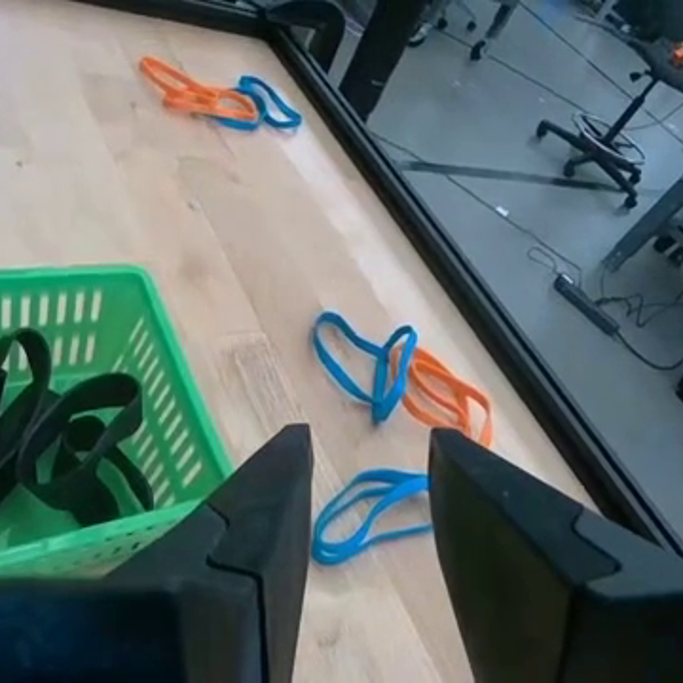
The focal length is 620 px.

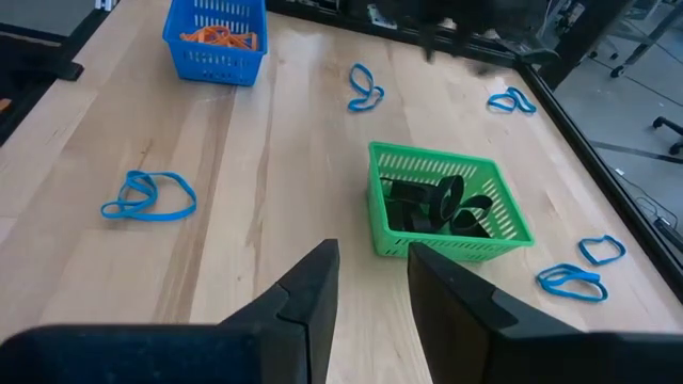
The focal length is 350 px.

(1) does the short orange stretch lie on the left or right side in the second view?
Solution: Left.
